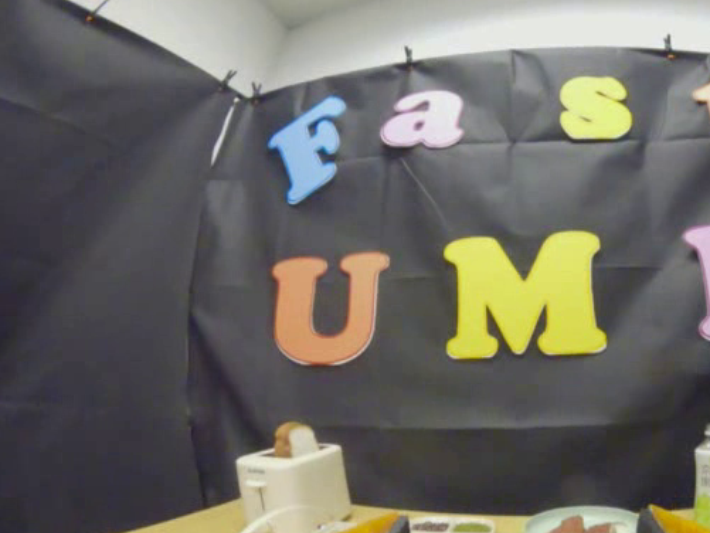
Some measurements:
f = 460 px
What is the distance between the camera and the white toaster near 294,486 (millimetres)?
approximately 638 millimetres
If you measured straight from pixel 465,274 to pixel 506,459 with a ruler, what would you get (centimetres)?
approximately 47.8 centimetres
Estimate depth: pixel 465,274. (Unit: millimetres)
approximately 1004 millimetres
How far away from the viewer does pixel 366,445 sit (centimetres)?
approximately 97.4 centimetres
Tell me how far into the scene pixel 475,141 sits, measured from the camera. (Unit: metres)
approximately 1.102 metres
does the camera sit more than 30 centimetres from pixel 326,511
yes
